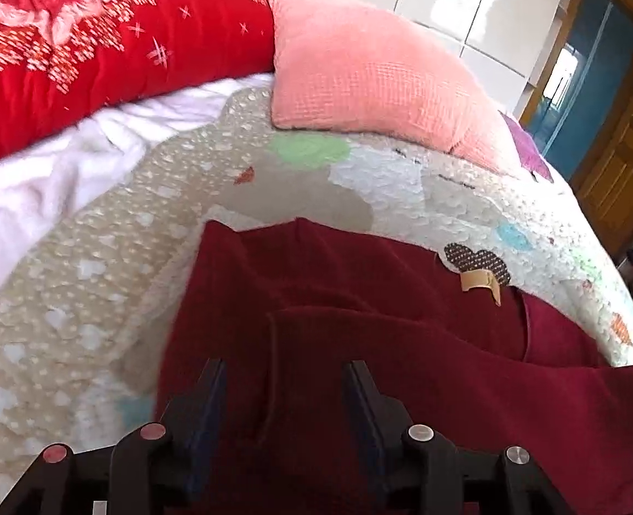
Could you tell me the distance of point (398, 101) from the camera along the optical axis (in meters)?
0.37

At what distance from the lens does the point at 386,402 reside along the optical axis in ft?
0.29

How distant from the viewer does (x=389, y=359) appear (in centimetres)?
15.5

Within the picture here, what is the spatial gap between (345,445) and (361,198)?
0.23 m

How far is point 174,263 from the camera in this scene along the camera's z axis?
0.647 ft

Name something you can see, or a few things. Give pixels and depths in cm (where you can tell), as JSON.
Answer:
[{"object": "dark red garment", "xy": [344, 287], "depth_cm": 19.2}, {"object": "short sleeve", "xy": [591, 425]}, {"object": "rolled red blanket", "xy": [42, 57], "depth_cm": 19.2}, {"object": "pink pillow", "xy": [371, 73], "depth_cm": 35.6}, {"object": "small beige label", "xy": [481, 280], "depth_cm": 24.8}]

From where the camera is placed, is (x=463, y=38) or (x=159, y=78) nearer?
(x=159, y=78)

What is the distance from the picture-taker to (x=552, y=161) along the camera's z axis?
2532mm

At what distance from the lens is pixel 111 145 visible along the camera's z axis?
0.896ft

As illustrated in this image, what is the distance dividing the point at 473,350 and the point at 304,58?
357 millimetres

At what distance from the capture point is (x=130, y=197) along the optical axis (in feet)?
0.73

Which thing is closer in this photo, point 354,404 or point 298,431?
point 354,404

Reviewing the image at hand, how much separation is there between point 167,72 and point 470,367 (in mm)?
433

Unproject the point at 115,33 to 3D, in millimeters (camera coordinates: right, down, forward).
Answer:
(-204, -249, 257)

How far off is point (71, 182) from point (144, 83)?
18.0cm

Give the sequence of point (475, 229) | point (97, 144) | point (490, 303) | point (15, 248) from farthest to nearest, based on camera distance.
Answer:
point (475, 229) > point (97, 144) > point (490, 303) > point (15, 248)

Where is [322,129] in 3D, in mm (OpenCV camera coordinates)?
(9, -148, 375)

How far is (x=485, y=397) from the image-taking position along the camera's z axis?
0.15 meters
